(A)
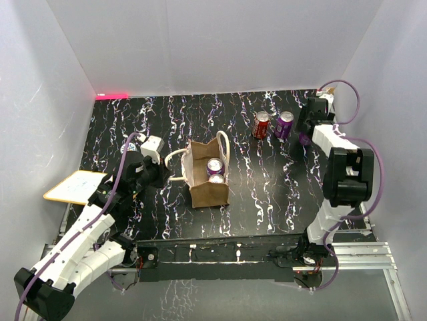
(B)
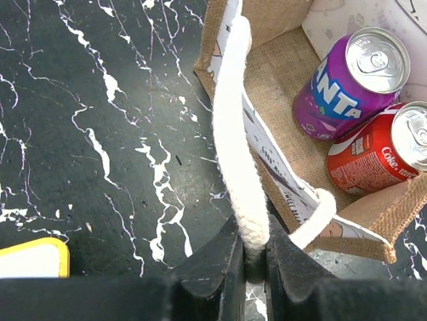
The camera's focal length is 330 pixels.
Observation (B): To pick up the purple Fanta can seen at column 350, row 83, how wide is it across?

Approximately 0.061 m.

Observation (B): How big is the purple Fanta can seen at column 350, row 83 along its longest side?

Approximately 0.118 m.

